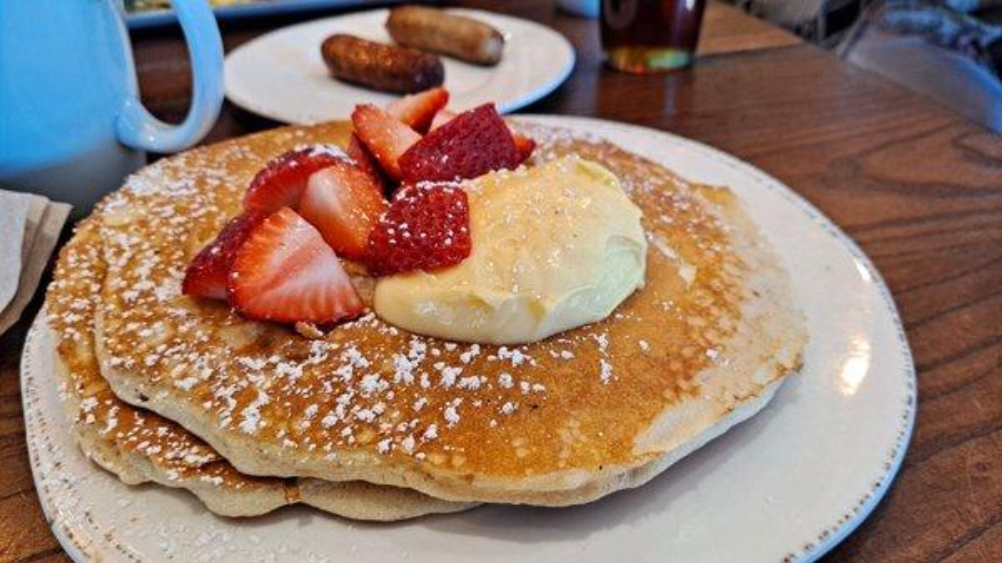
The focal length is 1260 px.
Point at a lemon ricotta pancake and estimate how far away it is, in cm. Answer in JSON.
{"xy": [451, 385], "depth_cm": 35.9}
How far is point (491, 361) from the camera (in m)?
0.366
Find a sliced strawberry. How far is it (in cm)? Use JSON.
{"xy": [291, 274], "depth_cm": 37.3}
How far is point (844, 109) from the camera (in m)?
0.593
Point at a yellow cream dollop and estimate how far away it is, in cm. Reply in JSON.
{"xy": [528, 258], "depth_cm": 37.4}
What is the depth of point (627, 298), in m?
0.391
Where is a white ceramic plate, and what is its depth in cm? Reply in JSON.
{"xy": [323, 97], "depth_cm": 58.0}
